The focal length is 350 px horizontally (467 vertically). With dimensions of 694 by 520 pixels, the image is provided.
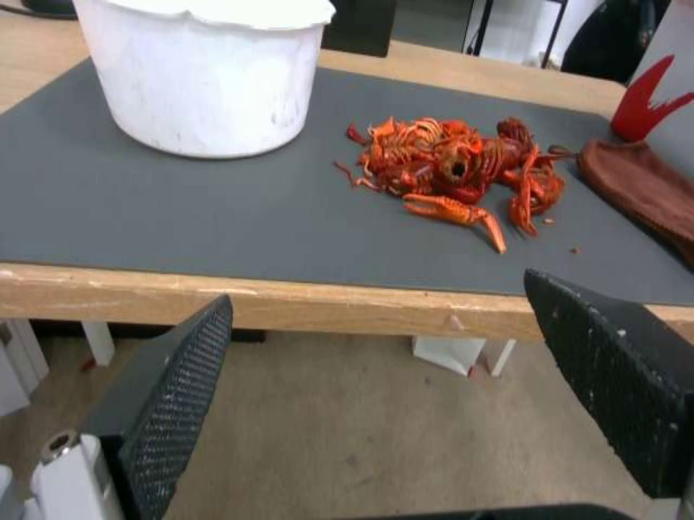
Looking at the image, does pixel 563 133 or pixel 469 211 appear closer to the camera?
pixel 469 211

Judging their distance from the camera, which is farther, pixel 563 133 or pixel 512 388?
pixel 512 388

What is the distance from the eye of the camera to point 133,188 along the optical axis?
27.0cm

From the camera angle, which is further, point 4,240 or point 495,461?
point 495,461

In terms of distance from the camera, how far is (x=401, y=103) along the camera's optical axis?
47.7cm

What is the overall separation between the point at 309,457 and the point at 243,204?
796 mm

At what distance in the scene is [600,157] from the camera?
0.428 m

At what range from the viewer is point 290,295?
0.233 m

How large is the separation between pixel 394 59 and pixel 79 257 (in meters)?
0.567

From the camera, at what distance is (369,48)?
0.637 meters

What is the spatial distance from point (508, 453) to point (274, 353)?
2.554 ft

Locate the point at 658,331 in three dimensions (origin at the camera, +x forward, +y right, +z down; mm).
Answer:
(82, 73, 12)

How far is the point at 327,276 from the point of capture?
9.51 inches

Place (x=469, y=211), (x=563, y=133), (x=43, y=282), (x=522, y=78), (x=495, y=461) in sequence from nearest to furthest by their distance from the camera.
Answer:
(x=43, y=282) → (x=469, y=211) → (x=563, y=133) → (x=522, y=78) → (x=495, y=461)

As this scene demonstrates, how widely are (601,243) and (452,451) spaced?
2.809 feet

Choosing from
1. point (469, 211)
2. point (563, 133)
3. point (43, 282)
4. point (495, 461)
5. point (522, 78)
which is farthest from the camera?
point (495, 461)

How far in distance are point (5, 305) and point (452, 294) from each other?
11.49 inches

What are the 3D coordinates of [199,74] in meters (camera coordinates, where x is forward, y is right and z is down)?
(0.273, -0.116, -0.110)

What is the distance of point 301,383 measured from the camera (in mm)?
1070

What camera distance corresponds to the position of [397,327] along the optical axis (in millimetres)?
253

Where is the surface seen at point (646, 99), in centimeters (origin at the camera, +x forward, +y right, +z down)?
(48.9, 41.8, -17.2)

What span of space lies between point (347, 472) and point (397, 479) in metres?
0.144

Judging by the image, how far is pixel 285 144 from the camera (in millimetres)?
339
